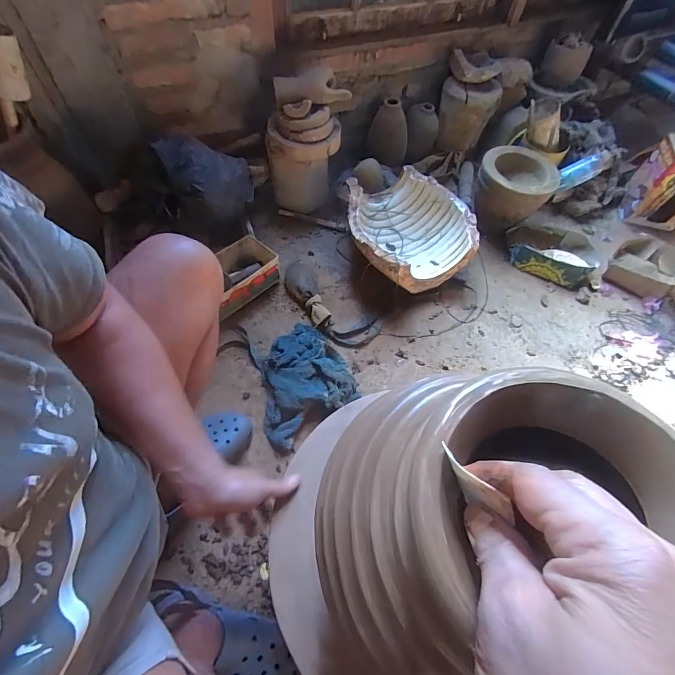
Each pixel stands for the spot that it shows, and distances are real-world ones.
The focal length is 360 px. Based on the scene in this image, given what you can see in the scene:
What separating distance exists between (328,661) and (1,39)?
109.6 centimetres

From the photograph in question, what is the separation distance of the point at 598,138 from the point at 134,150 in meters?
1.353

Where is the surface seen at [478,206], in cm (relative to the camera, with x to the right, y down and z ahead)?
(39.9, -37.1, 102.4)

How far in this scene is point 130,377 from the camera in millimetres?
392

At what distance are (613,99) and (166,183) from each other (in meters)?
1.913

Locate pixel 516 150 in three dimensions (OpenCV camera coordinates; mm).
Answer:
(515, -539, 1046)

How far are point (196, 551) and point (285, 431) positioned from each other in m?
0.267

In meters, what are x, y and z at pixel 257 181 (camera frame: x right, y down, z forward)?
(-0.238, -0.465, 1.078)

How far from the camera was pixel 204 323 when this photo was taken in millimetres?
498

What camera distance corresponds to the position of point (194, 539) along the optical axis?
0.681 metres

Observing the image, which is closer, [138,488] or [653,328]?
[138,488]

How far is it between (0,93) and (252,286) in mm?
593

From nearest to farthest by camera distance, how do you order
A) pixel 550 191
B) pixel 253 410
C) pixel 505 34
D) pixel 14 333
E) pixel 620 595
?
pixel 620 595, pixel 14 333, pixel 253 410, pixel 550 191, pixel 505 34

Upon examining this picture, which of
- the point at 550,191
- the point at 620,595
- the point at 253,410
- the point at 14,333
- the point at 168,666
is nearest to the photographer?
the point at 620,595

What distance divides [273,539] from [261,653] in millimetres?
258

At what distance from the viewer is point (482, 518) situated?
0.185m

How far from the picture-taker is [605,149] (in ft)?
3.699

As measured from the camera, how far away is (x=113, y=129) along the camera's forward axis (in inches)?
35.42

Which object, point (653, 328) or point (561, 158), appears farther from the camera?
point (561, 158)

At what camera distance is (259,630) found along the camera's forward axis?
22.77 inches

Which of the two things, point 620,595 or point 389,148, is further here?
point 389,148

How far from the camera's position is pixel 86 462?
273 millimetres

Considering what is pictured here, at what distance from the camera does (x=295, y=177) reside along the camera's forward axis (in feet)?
3.451
